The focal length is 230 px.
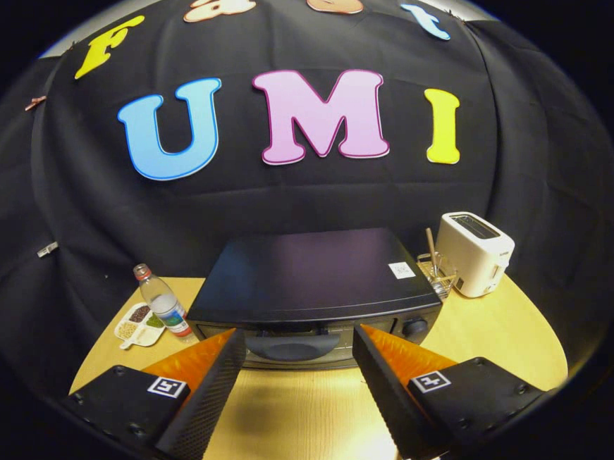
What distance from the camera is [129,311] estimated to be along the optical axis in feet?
1.52

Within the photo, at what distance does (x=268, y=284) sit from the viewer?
31.3cm

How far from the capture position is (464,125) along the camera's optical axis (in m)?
0.58

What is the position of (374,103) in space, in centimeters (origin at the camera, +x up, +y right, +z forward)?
(41.4, 19.8, 53.3)

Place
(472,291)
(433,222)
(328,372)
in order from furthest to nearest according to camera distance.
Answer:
(433,222) → (472,291) → (328,372)

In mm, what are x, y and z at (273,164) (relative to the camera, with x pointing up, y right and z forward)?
(205, -89, 592)

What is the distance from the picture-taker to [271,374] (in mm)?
334

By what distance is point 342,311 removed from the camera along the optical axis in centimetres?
25.3

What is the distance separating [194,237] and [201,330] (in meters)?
0.48

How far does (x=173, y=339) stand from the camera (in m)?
0.40

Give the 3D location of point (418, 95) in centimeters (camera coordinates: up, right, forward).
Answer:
(48.5, 35.8, 52.5)

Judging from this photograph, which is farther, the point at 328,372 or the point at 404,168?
the point at 404,168

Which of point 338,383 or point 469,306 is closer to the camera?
point 338,383

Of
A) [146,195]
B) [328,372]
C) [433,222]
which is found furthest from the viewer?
[433,222]

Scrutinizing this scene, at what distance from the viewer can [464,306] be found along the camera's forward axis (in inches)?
16.95

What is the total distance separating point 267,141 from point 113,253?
0.76m

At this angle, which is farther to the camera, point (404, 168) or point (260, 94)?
point (404, 168)

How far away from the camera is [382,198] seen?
67.7 cm

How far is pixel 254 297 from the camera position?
0.29 metres

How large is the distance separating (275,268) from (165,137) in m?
0.54

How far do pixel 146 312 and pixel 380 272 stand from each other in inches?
23.83

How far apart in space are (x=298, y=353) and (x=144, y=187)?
67.8 centimetres

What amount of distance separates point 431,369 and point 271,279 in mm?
274
